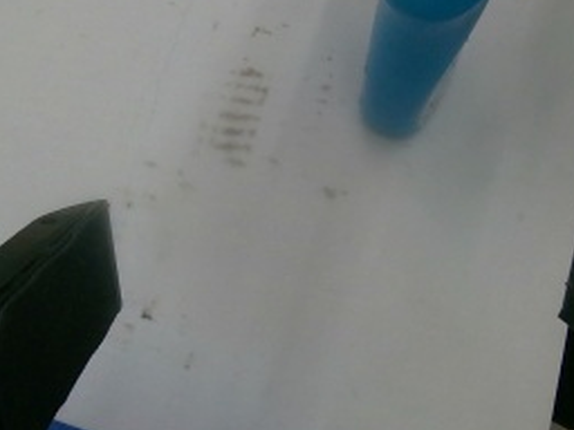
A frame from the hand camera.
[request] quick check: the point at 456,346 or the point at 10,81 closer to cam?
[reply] The point at 456,346, I think.
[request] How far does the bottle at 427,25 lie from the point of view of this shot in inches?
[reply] 7.5 inches, roughly.
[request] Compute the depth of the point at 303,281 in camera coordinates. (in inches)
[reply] That's 12.4 inches.
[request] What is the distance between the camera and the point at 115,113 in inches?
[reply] Looks like 13.8 inches.
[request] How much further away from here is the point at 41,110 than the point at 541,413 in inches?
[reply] Depth difference is 2.6 inches.
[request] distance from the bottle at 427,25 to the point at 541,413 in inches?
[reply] About 9.3 inches, straight-line.
